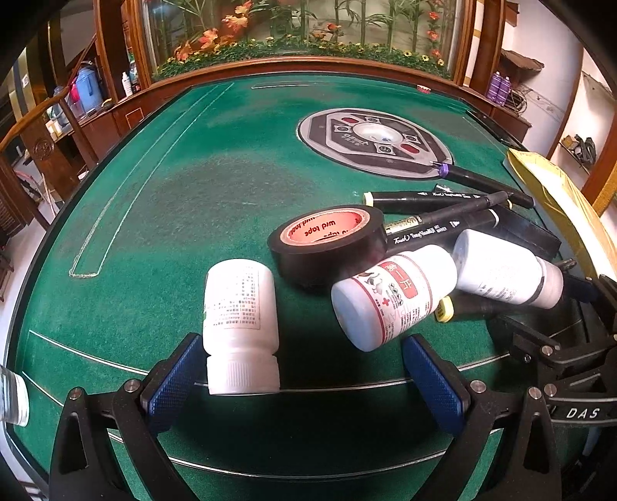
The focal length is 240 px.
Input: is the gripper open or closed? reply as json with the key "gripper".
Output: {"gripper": "open"}
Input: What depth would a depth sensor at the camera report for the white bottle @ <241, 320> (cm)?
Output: ~8.9 centimeters.
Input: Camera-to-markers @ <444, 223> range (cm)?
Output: ~12.9 centimeters.
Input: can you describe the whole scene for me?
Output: a green felt-topped table with a dark edge holds some white bottles, a roll of black tape and several black markers, with a round panel set into the middle. two black gripper fingers with blue pads reach in from the bottom. behind the table there's a glass-fronted display with plants and orange flowers.
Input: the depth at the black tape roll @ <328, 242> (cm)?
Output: ~10.1 centimeters.
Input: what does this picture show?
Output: a gripper's view of a green table with white bottles, black tape and black markers on it.
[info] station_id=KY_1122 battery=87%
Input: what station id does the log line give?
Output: KY_1122
